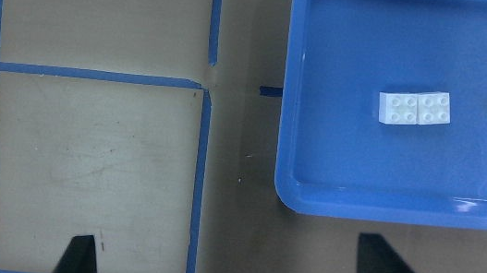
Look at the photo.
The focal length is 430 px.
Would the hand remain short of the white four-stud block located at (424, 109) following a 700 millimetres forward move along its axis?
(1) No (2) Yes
(1) No
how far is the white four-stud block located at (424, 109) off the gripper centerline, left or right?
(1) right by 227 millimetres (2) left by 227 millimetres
(1) right by 227 millimetres
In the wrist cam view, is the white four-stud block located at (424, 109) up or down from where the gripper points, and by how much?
Up by 2 millimetres
